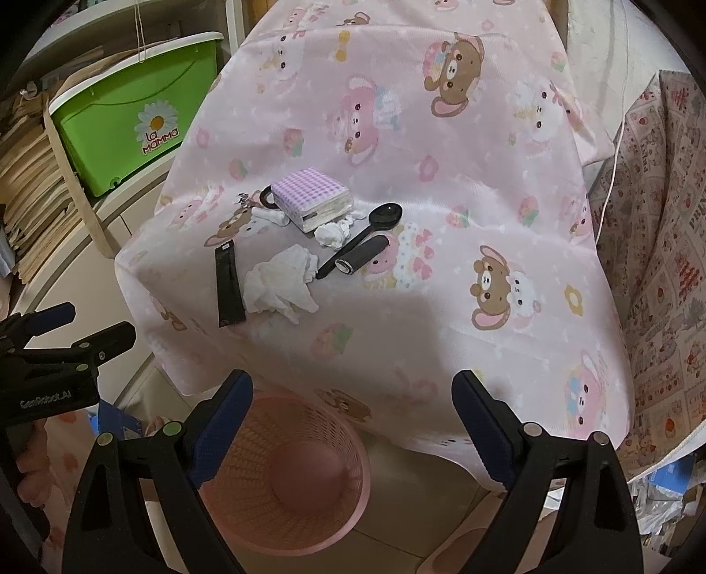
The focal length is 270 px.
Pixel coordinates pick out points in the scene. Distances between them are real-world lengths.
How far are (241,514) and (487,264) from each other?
46.3 cm

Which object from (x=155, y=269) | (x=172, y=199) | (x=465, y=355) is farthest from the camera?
(x=172, y=199)

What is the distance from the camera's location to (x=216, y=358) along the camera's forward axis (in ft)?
1.248

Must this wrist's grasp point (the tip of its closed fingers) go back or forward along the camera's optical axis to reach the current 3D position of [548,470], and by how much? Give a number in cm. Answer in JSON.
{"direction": "back", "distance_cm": 8.2}

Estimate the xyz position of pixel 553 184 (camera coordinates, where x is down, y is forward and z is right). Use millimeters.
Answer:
(-116, 204, 206)

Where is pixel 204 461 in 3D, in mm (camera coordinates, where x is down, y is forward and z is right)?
(49, 62, -45)

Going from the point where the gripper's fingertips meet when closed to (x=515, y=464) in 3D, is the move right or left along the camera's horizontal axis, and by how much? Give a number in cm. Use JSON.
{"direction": "right", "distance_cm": 4.6}

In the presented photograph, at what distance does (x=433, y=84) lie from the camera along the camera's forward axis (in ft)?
0.584

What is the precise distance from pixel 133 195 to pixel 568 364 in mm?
706

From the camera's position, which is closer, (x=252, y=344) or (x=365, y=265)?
(x=252, y=344)

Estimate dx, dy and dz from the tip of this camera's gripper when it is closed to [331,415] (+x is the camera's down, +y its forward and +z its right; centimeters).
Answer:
(12.6, 21.9, -3.0)

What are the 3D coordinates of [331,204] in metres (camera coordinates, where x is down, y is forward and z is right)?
(-0.081, 0.227, -0.019)

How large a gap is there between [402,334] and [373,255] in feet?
0.247

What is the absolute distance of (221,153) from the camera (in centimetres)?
26.7

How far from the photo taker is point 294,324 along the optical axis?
18.7cm

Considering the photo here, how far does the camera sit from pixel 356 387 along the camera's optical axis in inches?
6.71

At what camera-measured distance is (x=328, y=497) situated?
1.383 feet

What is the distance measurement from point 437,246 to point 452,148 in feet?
0.323

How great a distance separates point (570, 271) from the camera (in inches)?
8.42

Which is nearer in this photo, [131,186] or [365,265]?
[365,265]

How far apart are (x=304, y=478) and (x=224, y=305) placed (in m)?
0.432

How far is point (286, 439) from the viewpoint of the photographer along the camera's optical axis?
1.578 feet

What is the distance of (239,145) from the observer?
26.1 cm

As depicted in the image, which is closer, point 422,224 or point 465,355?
point 465,355

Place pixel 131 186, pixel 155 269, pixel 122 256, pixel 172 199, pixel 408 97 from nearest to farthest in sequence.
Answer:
pixel 408 97 < pixel 155 269 < pixel 122 256 < pixel 172 199 < pixel 131 186

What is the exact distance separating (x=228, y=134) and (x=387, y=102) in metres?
0.182

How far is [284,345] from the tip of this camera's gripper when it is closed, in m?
0.069
